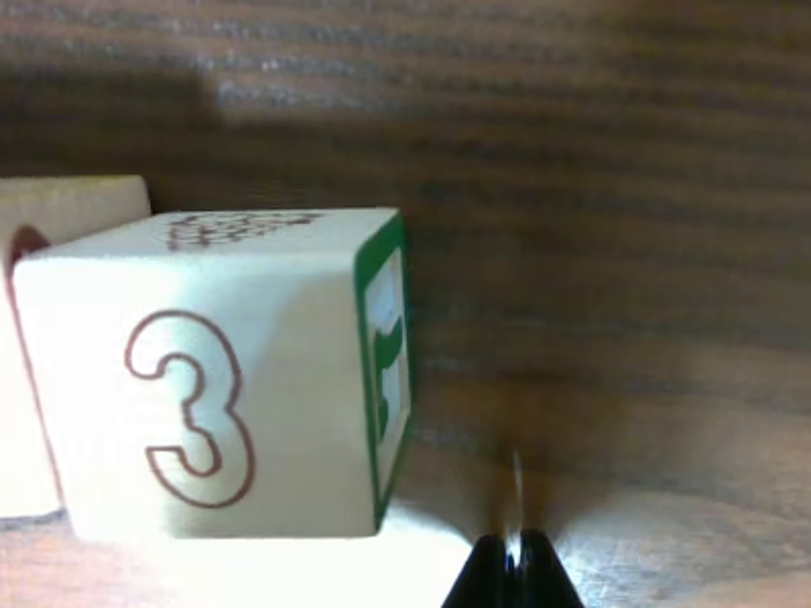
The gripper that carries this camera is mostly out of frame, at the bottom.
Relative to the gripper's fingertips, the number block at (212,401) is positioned 0.026 meters left, 0.041 meters up and 0.019 meters back.
